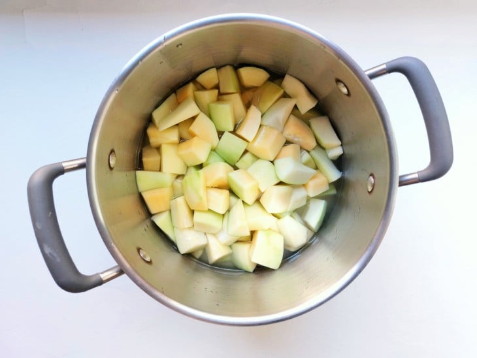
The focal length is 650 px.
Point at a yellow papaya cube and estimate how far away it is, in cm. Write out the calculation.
Pixel: (266, 143)
Endpoints: (252, 153), (280, 132)
Span in pixels = sqrt((280 - 252)^2 + (153 - 132)^2) = 35 px
Actual span ≈ 3.2 cm
Distance from the camera = focal length * actual span / span in pixels = 650 * 3.2 / 35 = 59.4 cm
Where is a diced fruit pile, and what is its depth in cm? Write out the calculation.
Pixel: (240, 167)
Endpoints: (202, 257), (285, 75)
Span in pixels = sqrt((285 - 202)^2 + (257 - 75)^2) = 200 px
Actual span ≈ 18.6 cm
Distance from the camera = focal length * actual span / span in pixels = 650 * 18.6 / 200 = 60.5 cm
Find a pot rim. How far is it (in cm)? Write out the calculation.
Pixel: (316, 298)
Endpoints: (141, 49), (337, 292)
Span in pixels = sqrt((337 - 141)^2 + (292 - 49)^2) = 312 px
Actual span ≈ 24.4 cm
Distance from the camera = focal length * actual span / span in pixels = 650 * 24.4 / 312 = 50.8 cm
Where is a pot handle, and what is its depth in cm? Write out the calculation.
Pixel: (53, 230)
Endpoints: (38, 168), (78, 291)
Span in pixels = sqrt((78 - 38)^2 + (291 - 168)^2) = 129 px
Actual span ≈ 9.9 cm
Distance from the camera = focal length * actual span / span in pixels = 650 * 9.9 / 129 = 49.9 cm
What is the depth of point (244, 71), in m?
0.60
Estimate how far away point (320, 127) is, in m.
0.61
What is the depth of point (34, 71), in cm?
62.5
